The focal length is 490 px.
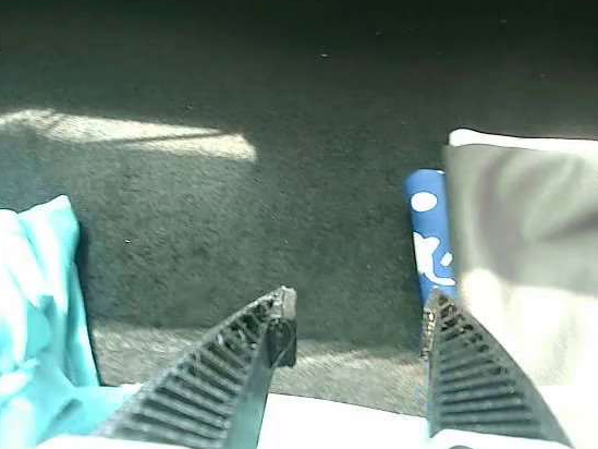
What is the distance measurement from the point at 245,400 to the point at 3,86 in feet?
1.012

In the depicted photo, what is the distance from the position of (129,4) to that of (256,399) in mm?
313

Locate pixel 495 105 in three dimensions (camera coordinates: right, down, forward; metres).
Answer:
(0.121, -0.073, 0.302)

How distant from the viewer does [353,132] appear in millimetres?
301

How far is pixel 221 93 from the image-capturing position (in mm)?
313

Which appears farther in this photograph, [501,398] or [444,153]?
[444,153]

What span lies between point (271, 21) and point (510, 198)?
19.6 centimetres

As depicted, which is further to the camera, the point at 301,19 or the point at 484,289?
the point at 301,19

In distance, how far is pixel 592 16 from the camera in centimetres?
32.1

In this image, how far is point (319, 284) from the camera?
27.4 centimetres

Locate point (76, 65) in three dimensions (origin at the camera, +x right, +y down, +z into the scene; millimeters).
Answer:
(-143, -102, 323)

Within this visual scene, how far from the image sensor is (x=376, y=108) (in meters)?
0.305

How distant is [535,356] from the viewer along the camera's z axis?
0.645 ft

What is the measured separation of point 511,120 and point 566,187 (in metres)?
0.084

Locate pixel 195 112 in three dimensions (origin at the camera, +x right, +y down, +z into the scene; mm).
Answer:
(-64, -69, 309)

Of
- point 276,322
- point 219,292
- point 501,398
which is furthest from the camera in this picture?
point 219,292

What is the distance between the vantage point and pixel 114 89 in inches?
12.45

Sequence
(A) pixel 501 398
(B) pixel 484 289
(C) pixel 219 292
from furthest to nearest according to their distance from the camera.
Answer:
(C) pixel 219 292
(B) pixel 484 289
(A) pixel 501 398

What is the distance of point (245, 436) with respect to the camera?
0.099m

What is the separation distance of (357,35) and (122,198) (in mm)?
181

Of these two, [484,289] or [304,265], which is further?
[304,265]

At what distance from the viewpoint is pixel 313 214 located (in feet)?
0.937

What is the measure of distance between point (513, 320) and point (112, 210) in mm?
221
